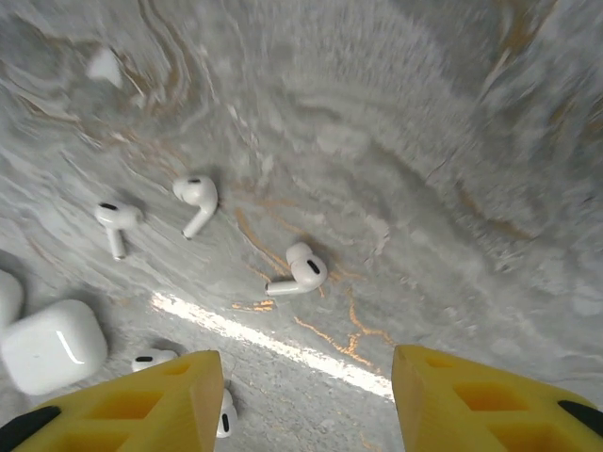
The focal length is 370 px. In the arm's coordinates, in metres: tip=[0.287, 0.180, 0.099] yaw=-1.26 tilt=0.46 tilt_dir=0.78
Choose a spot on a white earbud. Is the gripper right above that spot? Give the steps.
White earbud: pixel (299, 270)
Going straight down, the gripper lands at: (345, 291)
Error right in the picture ≈ -0.019 m
Error up in the picture ≈ 0.011 m
Picture right, in the arm's axes = (cos(yaw), sin(yaw)) = (cos(-1.26), sin(-1.26)) = (0.306, -0.952)
Picture up, in the arm's axes = (-sin(yaw), cos(yaw)) = (0.952, 0.306)
Move = error right · picture right + error up · picture up = -0.019 · (0.306, -0.952) + 0.011 · (0.952, 0.306) = (0.005, 0.021) m
Target = tip + move = (0.287, 0.180) + (0.005, 0.021) = (0.292, 0.201) m
Length of the move = √(0.005² + 0.021²) = 0.022 m
Lined up (within 0.02 m)? 0.022 ≥ 0.02, so no
